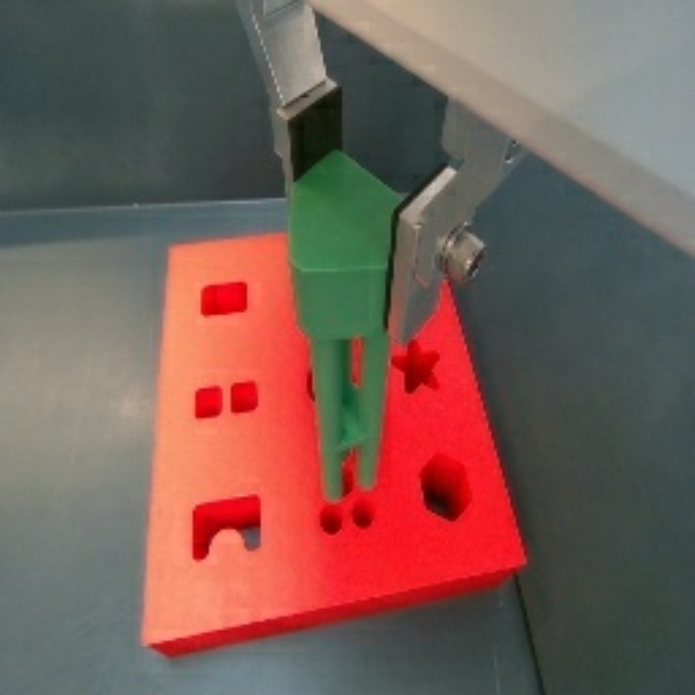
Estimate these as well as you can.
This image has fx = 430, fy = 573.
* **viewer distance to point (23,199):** 0.428 meters
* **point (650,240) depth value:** 0.289 meters
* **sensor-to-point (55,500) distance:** 0.311 meters
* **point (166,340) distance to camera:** 0.315 meters
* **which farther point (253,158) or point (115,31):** Point (253,158)
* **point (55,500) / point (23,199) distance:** 0.257 meters
